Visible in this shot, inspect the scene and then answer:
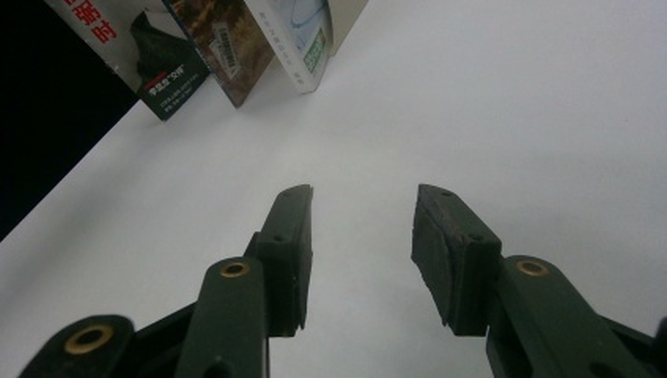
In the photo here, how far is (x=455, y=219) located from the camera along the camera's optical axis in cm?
7.9

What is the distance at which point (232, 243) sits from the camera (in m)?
0.21

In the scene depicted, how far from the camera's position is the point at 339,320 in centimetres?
15.3

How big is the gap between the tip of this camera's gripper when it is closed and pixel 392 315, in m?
0.06

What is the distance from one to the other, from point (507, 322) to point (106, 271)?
0.29 metres

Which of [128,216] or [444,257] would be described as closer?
[444,257]

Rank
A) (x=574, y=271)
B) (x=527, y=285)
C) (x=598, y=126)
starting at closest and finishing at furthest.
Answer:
1. (x=527, y=285)
2. (x=574, y=271)
3. (x=598, y=126)

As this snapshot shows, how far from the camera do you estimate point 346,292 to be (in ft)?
0.52

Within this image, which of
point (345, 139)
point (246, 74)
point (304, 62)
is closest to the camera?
point (345, 139)

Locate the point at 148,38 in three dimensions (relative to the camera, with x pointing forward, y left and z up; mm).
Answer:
(355, 193, 158)

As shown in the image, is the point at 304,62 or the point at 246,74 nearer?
the point at 304,62

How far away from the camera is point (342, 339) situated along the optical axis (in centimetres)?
14.7

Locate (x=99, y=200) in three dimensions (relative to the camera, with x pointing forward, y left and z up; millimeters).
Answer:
(346, 237, -11)

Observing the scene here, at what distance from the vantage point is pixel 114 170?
0.38 meters

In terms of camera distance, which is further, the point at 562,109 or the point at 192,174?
the point at 192,174

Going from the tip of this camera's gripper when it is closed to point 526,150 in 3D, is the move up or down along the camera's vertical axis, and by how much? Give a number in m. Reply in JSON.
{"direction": "up", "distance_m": 0.025}

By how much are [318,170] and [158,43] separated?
27.1cm

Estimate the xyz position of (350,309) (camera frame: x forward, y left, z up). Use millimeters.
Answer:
(153, -8, -54)

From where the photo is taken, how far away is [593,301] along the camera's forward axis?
0.12 m

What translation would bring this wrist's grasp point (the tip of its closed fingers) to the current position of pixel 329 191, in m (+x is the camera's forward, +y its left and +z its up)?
(0.092, 0.011, 0.005)

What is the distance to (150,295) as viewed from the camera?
22.0 cm

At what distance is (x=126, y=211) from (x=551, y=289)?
0.33 meters

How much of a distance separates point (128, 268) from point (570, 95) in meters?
0.30

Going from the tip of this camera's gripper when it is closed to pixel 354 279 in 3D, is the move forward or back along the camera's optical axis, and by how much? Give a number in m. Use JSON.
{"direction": "forward", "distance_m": 0.049}

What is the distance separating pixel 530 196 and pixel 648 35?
109 mm

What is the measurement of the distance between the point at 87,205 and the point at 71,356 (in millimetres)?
371

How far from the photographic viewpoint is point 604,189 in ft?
0.45
